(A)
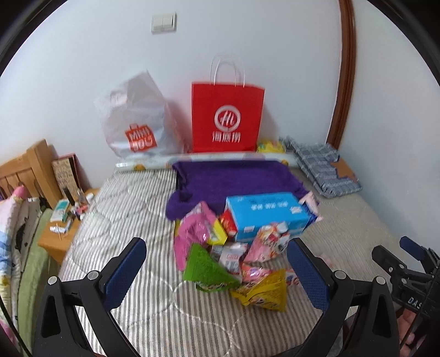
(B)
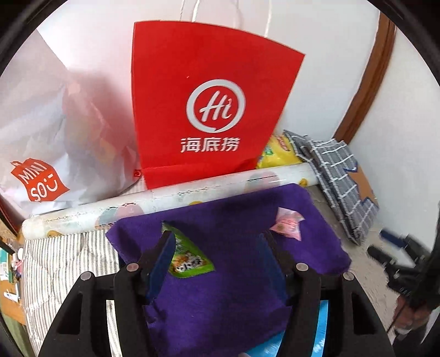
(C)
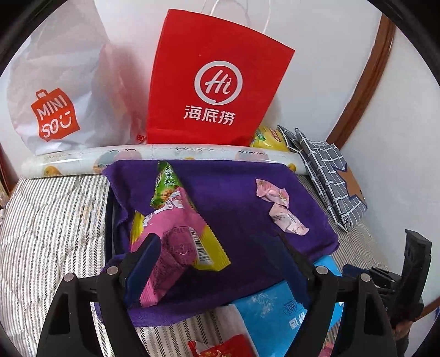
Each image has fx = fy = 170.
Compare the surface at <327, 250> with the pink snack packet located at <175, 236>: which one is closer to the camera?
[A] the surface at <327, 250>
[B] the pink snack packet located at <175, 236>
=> [B] the pink snack packet located at <175, 236>
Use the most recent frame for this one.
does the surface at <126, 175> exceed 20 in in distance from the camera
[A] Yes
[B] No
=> [B] No
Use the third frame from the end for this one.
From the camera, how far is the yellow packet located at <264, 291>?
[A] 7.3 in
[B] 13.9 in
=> [A] 7.3 in
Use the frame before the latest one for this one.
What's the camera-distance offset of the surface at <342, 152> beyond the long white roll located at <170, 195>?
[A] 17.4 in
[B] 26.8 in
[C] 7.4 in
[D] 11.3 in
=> [C] 7.4 in
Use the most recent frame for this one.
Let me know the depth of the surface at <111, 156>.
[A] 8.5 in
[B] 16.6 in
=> [A] 8.5 in
